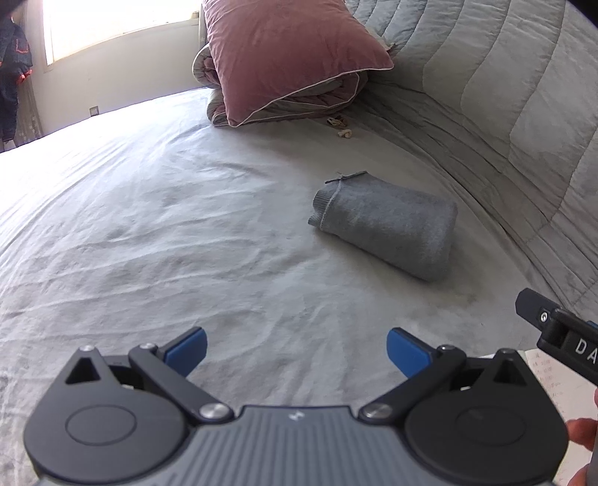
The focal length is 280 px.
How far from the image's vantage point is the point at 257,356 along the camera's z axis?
10.59 inches

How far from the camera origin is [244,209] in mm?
421

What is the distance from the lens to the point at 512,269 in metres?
0.34

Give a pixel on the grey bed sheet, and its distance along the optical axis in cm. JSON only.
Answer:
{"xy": [156, 238], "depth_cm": 37.7}

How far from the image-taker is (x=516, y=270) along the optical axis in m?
0.34

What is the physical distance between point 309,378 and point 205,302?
0.480ft

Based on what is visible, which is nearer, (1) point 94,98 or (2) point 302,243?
(2) point 302,243

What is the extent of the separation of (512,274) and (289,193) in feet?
1.28

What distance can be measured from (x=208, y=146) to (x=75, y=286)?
436 mm

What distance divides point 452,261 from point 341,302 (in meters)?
0.18

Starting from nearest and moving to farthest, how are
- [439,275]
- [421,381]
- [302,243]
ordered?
[421,381], [439,275], [302,243]

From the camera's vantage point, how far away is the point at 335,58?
1.477ft

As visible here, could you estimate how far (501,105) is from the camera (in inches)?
13.28

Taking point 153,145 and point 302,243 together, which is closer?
point 302,243

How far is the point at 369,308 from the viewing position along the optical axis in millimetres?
313

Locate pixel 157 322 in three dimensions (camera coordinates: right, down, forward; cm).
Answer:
(-15.9, 7.0, 28.5)

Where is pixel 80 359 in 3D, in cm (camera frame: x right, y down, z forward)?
(-7.6, 3.5, 7.1)

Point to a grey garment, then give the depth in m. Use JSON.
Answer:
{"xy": [388, 228], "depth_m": 0.334}

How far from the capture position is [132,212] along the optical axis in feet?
1.38

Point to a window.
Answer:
(111, 23)

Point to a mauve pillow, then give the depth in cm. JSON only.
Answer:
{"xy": [287, 55], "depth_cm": 45.8}
